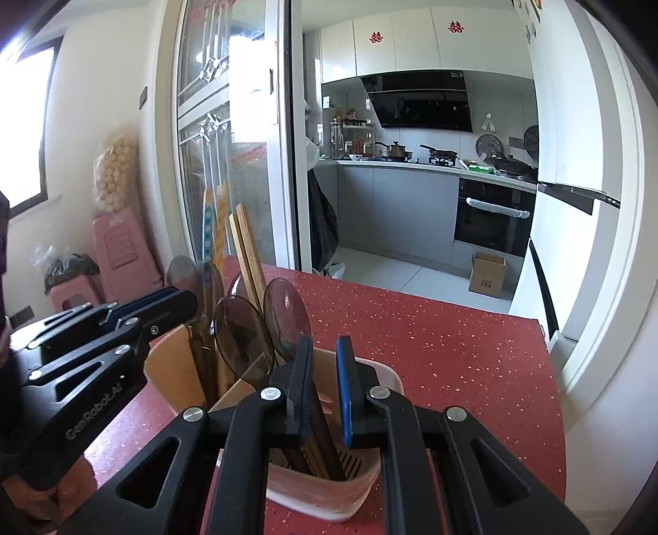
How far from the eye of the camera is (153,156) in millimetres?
840

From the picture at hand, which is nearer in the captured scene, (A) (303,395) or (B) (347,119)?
(A) (303,395)

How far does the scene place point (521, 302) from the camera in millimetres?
829

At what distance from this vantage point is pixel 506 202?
4.231 feet

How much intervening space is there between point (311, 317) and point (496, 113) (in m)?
2.236

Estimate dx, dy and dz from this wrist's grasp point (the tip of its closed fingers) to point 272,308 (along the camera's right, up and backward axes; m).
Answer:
(-0.030, 0.021, -0.017)

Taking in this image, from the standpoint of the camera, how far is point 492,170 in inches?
54.00

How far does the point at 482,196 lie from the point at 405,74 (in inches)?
45.37

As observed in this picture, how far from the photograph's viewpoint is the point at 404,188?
1.732 metres

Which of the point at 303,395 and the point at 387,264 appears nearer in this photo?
the point at 303,395

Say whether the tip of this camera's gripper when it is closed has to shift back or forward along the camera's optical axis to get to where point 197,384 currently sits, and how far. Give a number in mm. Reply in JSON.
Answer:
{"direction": "forward", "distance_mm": 40}

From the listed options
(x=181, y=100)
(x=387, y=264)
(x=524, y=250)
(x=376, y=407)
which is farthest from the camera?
(x=387, y=264)

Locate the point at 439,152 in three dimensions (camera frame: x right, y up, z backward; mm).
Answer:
(924, 1015, -1650)

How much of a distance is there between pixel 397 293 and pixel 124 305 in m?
0.435

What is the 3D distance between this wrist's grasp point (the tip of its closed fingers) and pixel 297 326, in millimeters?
26

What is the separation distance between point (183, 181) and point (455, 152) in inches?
80.87

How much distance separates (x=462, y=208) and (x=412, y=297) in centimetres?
143.4

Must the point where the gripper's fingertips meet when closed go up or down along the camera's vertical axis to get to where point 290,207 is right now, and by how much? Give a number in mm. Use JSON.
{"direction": "up", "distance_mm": 201}

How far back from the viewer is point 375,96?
1.807 meters

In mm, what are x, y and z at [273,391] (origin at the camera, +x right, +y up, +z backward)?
(-17, -37, -80)

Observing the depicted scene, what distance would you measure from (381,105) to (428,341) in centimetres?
235.6

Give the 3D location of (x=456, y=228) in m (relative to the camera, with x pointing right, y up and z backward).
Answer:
(0.951, 0.373, -1.593)

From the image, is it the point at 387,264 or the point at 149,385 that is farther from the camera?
the point at 387,264

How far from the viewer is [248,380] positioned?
13.2cm

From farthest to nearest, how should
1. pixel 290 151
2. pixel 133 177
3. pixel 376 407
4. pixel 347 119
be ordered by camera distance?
pixel 347 119, pixel 133 177, pixel 290 151, pixel 376 407

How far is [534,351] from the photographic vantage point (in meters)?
0.276

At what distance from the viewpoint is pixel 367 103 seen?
6.619ft
